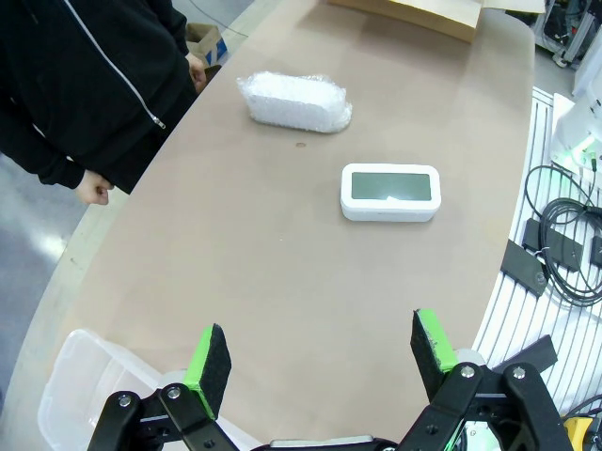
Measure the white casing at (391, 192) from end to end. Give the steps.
True size ≈ 13.6 cm
Endpoints: (340, 192), (439, 192)
Apparent size = 439 − 340 = 99 px
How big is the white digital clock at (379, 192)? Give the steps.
True size ≈ 13.6 cm
Endpoints: (340, 192), (439, 192)
Apparent size = 439 − 340 = 99 px
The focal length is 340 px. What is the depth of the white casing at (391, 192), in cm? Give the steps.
Depth = focal length × true size / apparent size = 340 × 13.6 / 99 = 46.7 cm
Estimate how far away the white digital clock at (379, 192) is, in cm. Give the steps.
Depth = focal length × true size / apparent size = 340 × 13.6 / 99 = 46.7 cm
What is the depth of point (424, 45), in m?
0.587
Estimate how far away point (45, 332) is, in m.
1.420
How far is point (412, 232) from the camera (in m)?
0.469
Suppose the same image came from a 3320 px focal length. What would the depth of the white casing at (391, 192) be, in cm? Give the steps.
Depth = focal length × true size / apparent size = 3320 × 13.6 / 99 = 456.1 cm
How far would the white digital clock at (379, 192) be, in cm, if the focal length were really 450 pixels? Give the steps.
Depth = focal length × true size / apparent size = 450 × 13.6 / 99 = 61.8 cm
